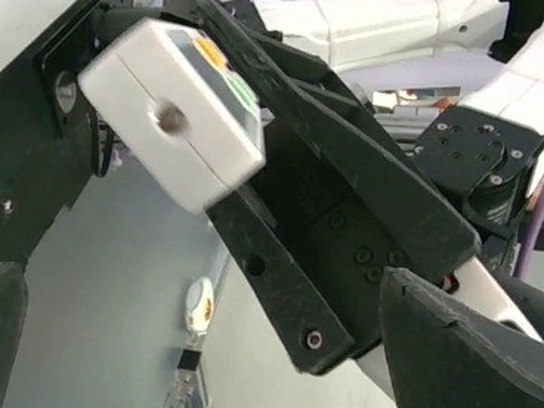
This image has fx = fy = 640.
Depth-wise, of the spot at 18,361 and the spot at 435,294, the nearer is the spot at 435,294.
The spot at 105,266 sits 0.590 m from the camera.
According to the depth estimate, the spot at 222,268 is 1.042 m from the camera.
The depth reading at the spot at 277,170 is 0.253 m.
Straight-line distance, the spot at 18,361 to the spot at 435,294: 0.407 m.
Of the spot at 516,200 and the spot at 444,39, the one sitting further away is the spot at 444,39.
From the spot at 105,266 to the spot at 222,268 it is 0.460 m.
